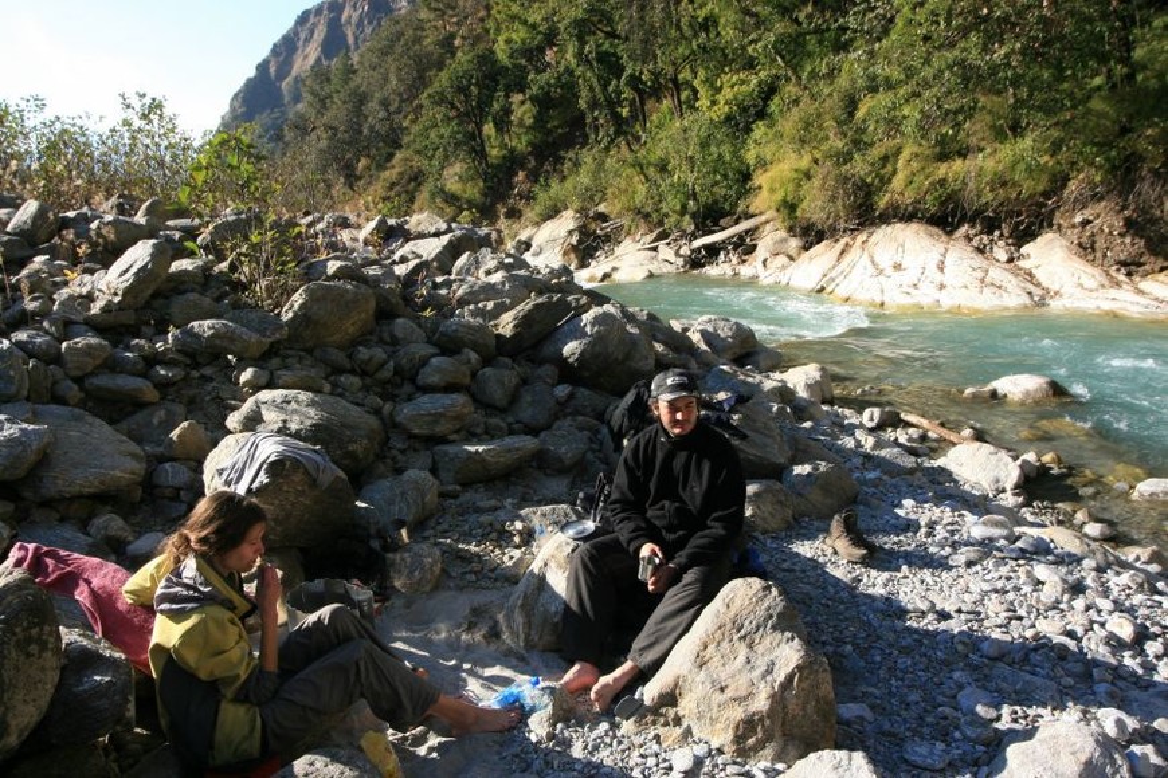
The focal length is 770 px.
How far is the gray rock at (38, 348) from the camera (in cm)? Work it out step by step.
Edges: (9, 337), (60, 351)
Real size ≈ 37.6 cm
Apparent size = √((60 - 9)² + (351 - 337)²) = 53 px
Distance from the camera = focal length · real size / apparent size = 770 · 37.6 / 53 = 546.3 cm
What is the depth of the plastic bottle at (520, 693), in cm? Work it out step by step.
Edges: (493, 708), (546, 682)
Real size ≈ 28.2 cm
Apparent size = √((546 - 493)² + (708 - 682)²) = 59 px
Distance from the camera = focal length · real size / apparent size = 770 · 28.2 / 59 = 368.0 cm
